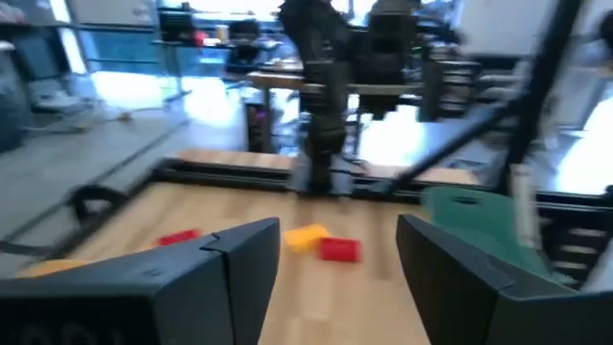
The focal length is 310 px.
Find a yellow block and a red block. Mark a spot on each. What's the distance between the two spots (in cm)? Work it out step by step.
Yellow block: at (303, 238), depth ≈ 50.0 cm
Red block: at (339, 249), depth ≈ 48.4 cm
Difference in the image plane ≈ 5.9 cm
Depth difference = 50.0 − 48.4 = 1.6 cm
Distance = √(difference in the image plane² + depth difference²) = √(5.9² + 1.6²) = 6.1 cm
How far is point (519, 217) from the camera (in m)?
0.51
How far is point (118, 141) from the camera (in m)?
2.91
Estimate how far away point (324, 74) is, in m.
0.34
